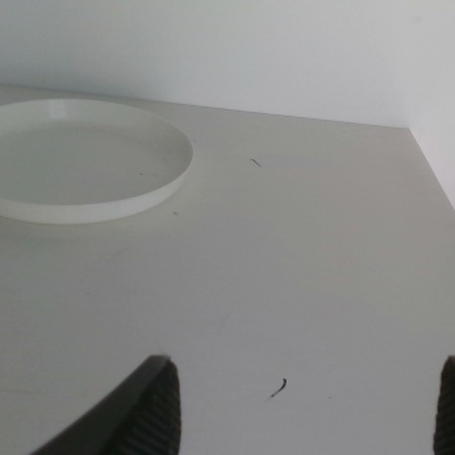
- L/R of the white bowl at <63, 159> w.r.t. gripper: left
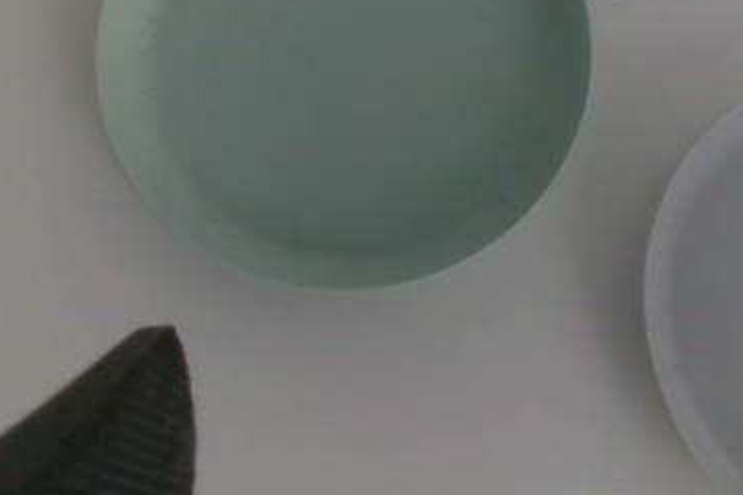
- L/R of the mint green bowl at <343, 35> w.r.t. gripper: left
